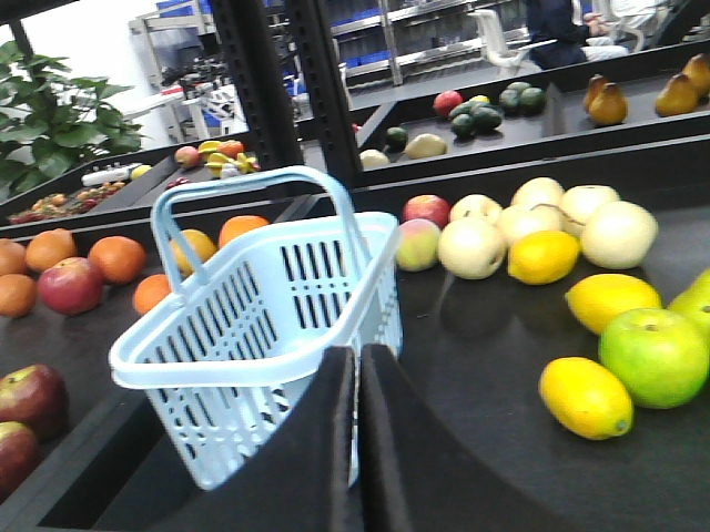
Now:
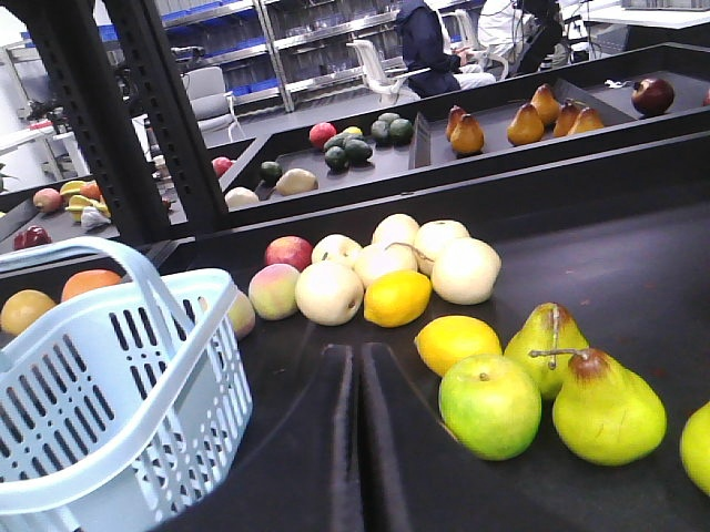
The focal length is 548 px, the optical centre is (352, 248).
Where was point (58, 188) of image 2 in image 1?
[196, 147]
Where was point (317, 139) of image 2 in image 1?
[443, 107]
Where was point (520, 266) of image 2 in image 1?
[672, 237]
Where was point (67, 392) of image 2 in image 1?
[245, 311]
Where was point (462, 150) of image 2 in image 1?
[601, 120]
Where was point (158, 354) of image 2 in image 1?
[318, 287]
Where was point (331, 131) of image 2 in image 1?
[457, 99]
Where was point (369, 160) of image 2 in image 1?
[497, 129]
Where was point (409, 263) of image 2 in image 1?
[556, 224]
